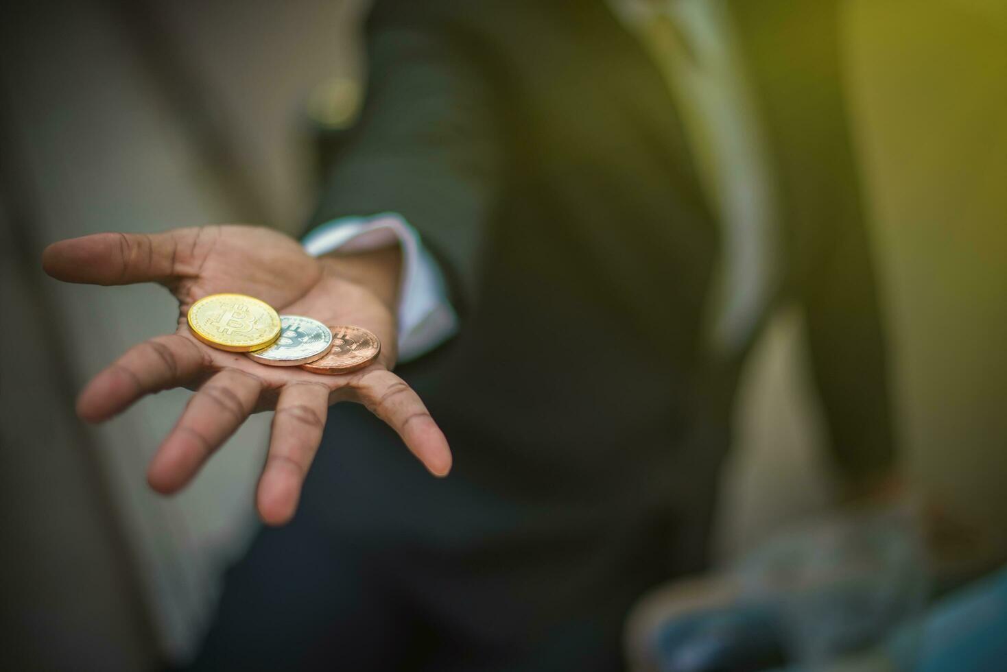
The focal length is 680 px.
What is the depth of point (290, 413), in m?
0.255
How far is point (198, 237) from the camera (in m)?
0.307
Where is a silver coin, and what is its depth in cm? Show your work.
Position in the image: (296, 342)
Edges: (252, 358), (330, 331)
Size in pixels = sqrt((330 - 252)^2 + (358 - 331)^2) = 83 px
Real size: about 3.6 cm
Depth = focal length * real size / size in pixels = 680 * 3.6 / 83 = 29.5 cm
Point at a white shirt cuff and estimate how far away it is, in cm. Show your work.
Position in the image: (416, 277)
Edges: (348, 219), (450, 337)
Size in pixels = sqrt((450 - 348)^2 + (337 - 219)^2) = 156 px
Real size: about 8.9 cm
Depth = focal length * real size / size in pixels = 680 * 8.9 / 156 = 38.8 cm
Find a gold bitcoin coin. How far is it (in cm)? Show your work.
Position in the image: (234, 322)
Edges: (188, 316), (279, 328)
Size in pixels = sqrt((279 - 188)^2 + (328 - 316)^2) = 92 px
Real size: about 3.9 cm
Depth = focal length * real size / size in pixels = 680 * 3.9 / 92 = 28.8 cm
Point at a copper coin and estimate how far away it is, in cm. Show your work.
Position in the image: (346, 351)
Edges: (305, 370), (376, 337)
Size in pixels = sqrt((376 - 305)^2 + (370 - 337)^2) = 78 px
Real size: about 3.4 cm
Depth = focal length * real size / size in pixels = 680 * 3.4 / 78 = 29.6 cm
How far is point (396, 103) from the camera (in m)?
0.557
